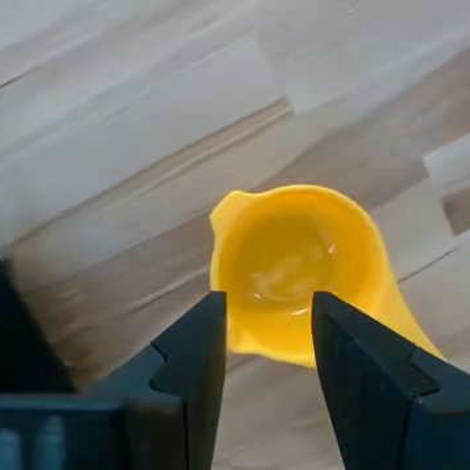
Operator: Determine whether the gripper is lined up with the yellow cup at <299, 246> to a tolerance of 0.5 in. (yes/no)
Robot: No.
